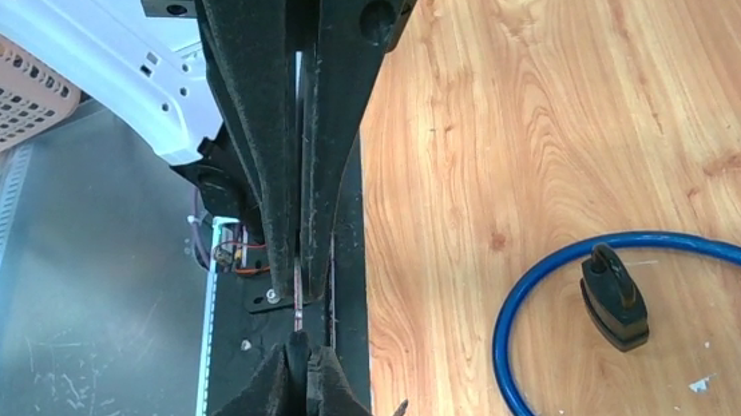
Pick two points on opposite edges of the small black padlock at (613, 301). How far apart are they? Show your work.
Physical size ≈ 6.8 cm
Edges: (591, 256), (636, 347)
Size in the image = √((636 − 591)² + (347 − 256)²) = 102 px
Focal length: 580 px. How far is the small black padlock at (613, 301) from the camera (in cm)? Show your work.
Depth = focal length × physical size / size in the image = 580 × 6.8 / 102 = 38.7 cm
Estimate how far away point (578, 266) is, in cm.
43.2
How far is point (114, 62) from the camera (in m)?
0.38
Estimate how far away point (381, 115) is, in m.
0.58
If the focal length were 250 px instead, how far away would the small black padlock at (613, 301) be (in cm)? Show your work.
Depth = focal length × physical size / size in the image = 250 × 6.8 / 102 = 16.7 cm
